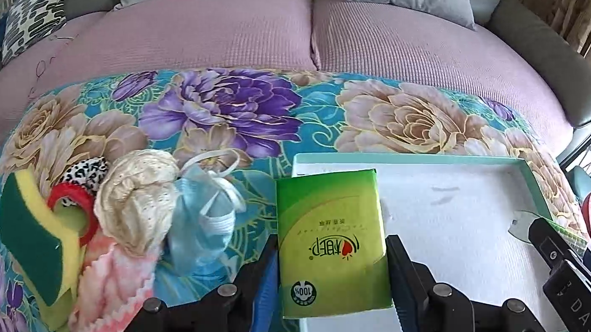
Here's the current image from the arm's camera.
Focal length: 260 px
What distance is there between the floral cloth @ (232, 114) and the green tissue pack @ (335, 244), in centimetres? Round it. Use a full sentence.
The Euclidean distance from the floral cloth @ (232, 114) to the green tissue pack @ (335, 244) measures 22 centimetres.

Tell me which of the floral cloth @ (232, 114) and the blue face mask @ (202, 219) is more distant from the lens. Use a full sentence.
Comparing the floral cloth @ (232, 114) with the blue face mask @ (202, 219), the object at greater depth is the floral cloth.

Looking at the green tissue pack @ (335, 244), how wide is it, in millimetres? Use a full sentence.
The true width of the green tissue pack @ (335, 244) is 44 millimetres.

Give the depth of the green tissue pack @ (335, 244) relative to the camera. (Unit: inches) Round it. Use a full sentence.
From where the picture was taken, the green tissue pack @ (335, 244) is about 4 inches away.

